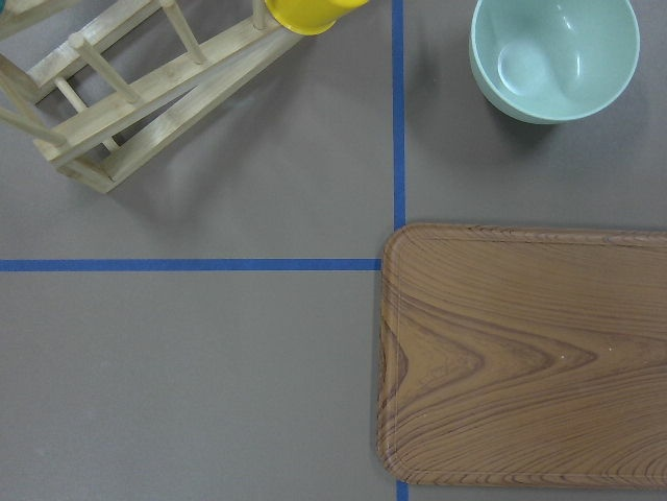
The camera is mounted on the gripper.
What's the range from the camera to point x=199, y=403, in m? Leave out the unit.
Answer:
0.406
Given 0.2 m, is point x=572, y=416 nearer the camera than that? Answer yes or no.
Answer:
no
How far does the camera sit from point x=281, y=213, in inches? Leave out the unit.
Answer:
16.5
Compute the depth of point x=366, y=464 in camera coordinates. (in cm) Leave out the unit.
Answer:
40.4
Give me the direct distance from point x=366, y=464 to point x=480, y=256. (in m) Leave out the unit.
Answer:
0.199
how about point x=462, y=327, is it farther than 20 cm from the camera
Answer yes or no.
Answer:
yes
